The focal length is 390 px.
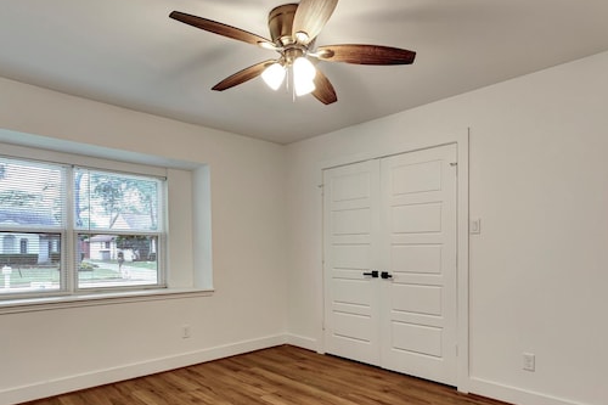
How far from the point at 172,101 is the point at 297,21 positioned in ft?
6.71

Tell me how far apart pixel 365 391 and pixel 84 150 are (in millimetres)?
3287

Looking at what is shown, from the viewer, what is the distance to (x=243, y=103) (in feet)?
11.8

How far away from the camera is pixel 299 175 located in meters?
4.88

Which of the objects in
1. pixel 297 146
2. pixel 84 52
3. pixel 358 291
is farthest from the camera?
pixel 297 146

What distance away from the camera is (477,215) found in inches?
128

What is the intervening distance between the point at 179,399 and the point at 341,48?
285cm

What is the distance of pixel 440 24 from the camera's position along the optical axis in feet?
7.68

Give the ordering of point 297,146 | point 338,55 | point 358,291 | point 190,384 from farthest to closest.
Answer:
point 297,146 > point 358,291 > point 190,384 > point 338,55

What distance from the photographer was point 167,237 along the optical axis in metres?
4.43

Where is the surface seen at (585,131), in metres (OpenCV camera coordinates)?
(1.94, -0.48, 2.75)

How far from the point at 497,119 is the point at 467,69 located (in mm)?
524

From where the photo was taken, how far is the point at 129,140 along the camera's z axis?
146 inches

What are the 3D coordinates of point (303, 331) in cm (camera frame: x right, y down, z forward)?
(-1, 155, 468)

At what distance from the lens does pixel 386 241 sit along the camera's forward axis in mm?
3880

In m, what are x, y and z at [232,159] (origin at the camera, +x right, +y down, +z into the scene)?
(-0.82, -0.49, 4.56)

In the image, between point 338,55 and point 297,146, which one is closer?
point 338,55

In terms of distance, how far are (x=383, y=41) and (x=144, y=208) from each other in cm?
305

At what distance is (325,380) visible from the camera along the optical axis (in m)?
3.53

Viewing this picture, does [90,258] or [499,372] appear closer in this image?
[499,372]

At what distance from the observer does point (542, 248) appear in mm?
2884

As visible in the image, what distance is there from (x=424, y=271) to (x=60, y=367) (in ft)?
10.6
